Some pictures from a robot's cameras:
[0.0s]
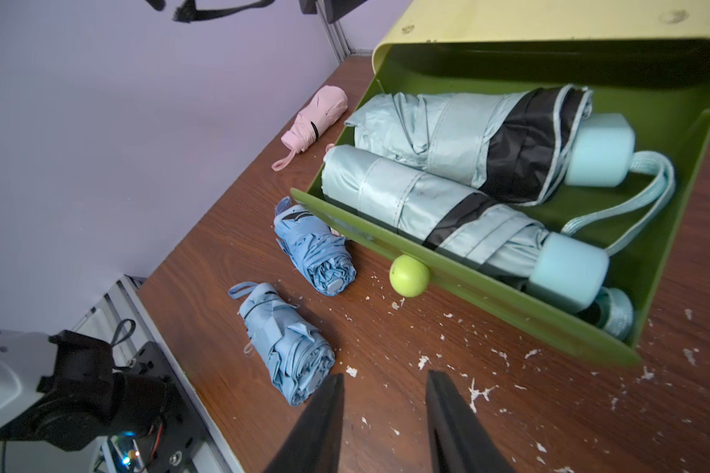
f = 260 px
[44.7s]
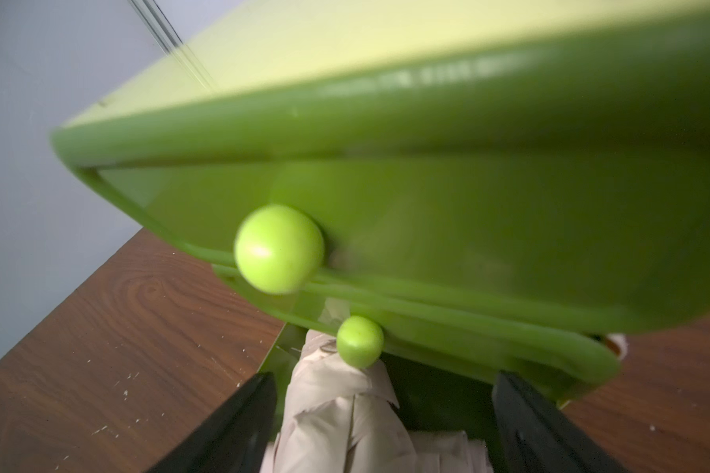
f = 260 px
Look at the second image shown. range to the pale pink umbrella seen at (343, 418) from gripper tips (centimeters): 6
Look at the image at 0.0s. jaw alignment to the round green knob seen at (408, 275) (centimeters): right: 2, up: 0
